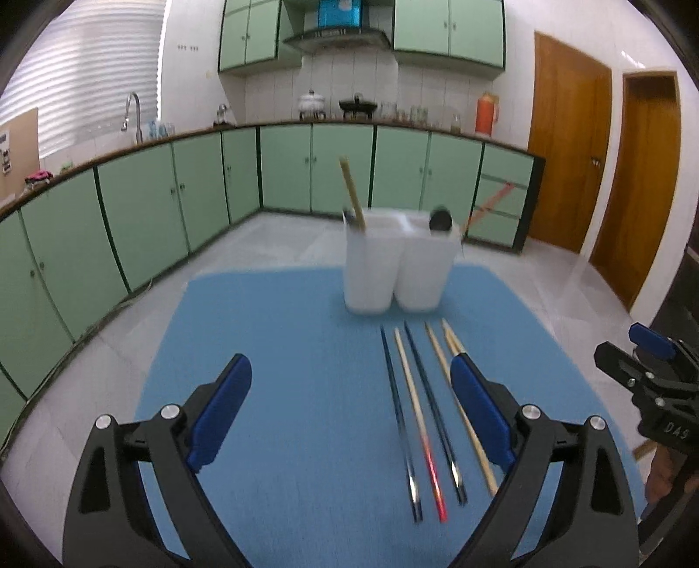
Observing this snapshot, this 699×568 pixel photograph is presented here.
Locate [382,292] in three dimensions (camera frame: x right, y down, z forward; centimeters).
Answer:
(4.2, 0.9, 35.1)

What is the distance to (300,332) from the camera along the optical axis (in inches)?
12.97

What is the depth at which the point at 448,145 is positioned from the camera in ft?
4.904

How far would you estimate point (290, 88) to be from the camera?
1983mm

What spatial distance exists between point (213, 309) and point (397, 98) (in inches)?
89.25

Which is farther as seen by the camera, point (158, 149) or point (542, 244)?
point (542, 244)

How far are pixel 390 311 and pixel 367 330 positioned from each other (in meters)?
0.053

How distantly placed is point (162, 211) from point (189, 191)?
23.3 cm

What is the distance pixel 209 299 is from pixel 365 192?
5.460ft

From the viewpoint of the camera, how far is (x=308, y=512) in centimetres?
15.5

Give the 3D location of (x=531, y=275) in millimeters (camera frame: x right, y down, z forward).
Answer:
(1220, -70, 1516)

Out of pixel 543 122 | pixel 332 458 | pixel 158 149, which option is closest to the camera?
pixel 332 458

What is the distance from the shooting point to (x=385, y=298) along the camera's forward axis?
0.359m

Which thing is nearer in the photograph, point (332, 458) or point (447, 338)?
point (332, 458)

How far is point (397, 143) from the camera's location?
158.8 centimetres

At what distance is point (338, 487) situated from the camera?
0.177m

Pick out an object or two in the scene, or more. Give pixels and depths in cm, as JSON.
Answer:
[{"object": "blue mat", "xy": [280, 350], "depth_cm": 30.3}, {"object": "wooden chopstick", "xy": [352, 192], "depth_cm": 25.9}, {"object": "white two-compartment holder", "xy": [396, 267], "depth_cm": 33.4}]

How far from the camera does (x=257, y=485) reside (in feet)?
0.557
